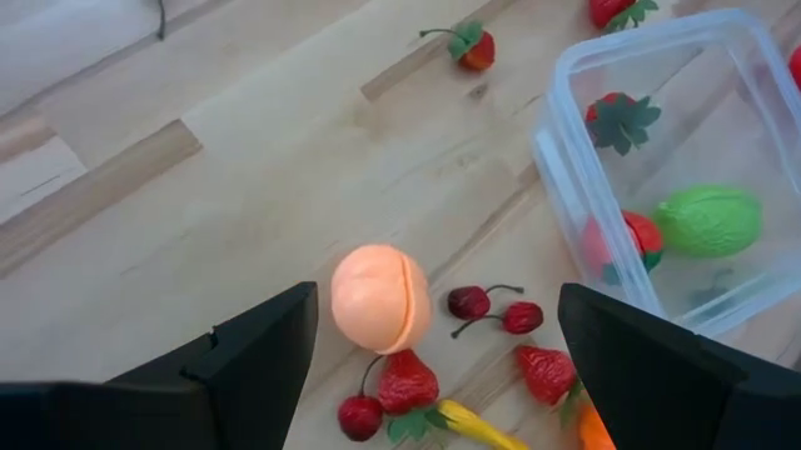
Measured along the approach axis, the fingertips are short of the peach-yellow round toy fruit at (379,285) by 76 mm.
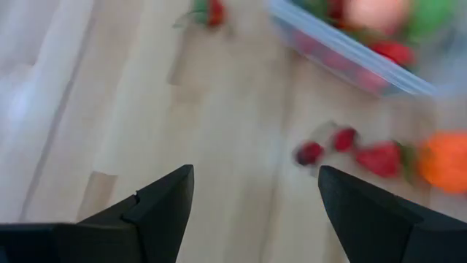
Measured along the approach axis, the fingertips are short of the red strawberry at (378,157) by 84 mm.
